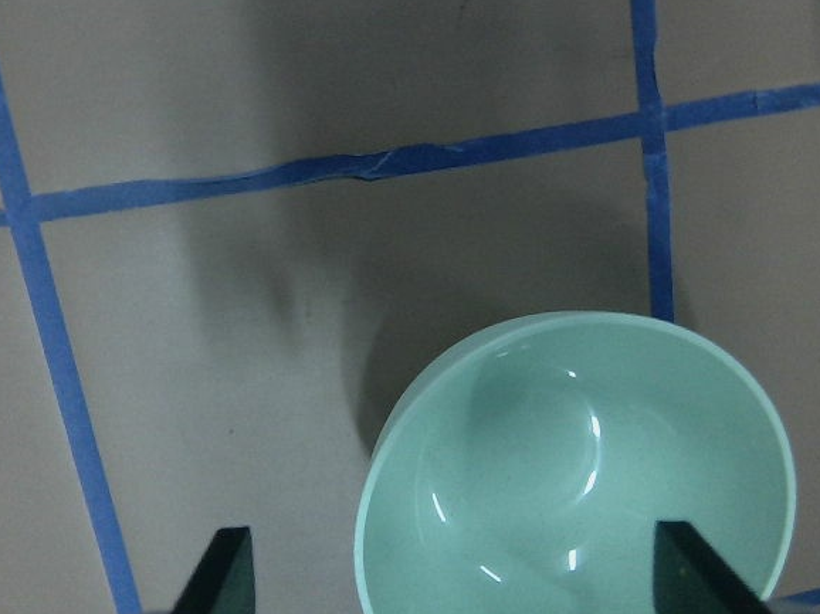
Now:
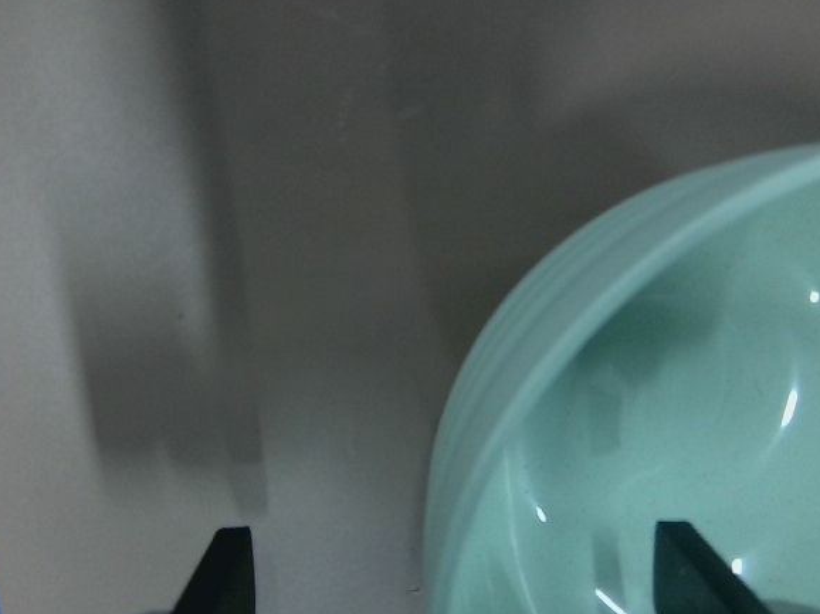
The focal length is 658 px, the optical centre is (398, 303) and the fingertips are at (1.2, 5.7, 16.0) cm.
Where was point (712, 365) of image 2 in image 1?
[529, 419]
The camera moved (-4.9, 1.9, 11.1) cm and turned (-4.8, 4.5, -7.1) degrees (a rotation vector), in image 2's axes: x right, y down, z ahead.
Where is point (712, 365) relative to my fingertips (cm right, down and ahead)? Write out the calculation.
In image 1: (529, 419)
Lens distortion: small
With the camera's turn undone = (529, 419) rotated by (4.8, -4.5, 7.1) degrees = (463, 374)
Disparity in x = 463 − 712 = -249 px
Pixels from centre = 463 − 398 = 65 px
Depth = (focal length × move right − pixels from centre × move ahead) / disparity = (658 × (-4.9) − 65 × 11.1) / (-249) = (-3224.2 − 721.5) / (-249) = -3945.7 / (-249) = 15.8 cm
Right of the camera = (x − centre x) × depth / focal length = (712 − 398) × 15.8 / 658 = 7.5 cm
Down from the camera = (y − centre y) × depth / focal length = (365 − 303) × 15.8 / 658 = 1.5 cm
From the fingertips = (right, down, depth) − fingertips = (7.5, 1.5, 15.8) − (1.2, 5.7, 16.0) = (6.3, -4.2, -0.2) cm
Between the fingers? no
